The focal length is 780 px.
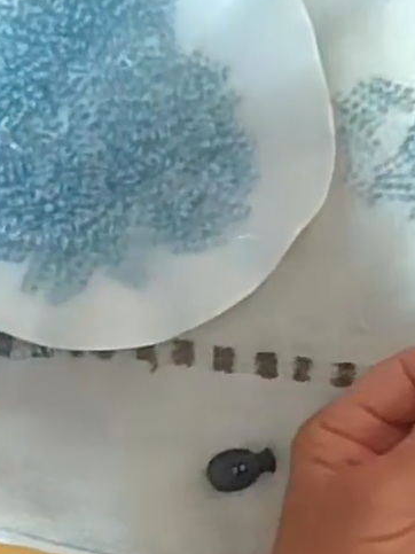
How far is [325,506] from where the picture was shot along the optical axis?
25.8 centimetres

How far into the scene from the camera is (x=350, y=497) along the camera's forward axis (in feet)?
0.83

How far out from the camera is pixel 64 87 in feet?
1.11

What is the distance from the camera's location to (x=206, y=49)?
342 millimetres

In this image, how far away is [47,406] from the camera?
32.9cm

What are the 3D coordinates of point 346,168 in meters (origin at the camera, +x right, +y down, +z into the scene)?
(0.059, -0.046, 0.341)

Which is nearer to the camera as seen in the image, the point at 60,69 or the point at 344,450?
the point at 344,450

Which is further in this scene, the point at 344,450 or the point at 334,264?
the point at 334,264

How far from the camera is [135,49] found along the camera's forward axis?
0.34 meters

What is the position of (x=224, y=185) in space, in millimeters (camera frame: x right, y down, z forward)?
(7, -37, 328)

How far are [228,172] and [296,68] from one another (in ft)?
0.17

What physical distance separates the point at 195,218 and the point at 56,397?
0.315 ft

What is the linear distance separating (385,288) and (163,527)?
13.9 centimetres

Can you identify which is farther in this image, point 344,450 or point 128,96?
point 128,96

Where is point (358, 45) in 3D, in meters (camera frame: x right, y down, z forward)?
(0.064, -0.097, 0.343)

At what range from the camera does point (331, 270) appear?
0.34 meters

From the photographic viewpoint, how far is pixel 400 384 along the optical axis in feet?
0.91

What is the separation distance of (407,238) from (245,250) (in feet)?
0.23

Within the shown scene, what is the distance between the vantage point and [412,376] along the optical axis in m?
0.28

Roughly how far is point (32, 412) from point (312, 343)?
4.83 inches

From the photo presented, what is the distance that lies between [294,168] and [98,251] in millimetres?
87
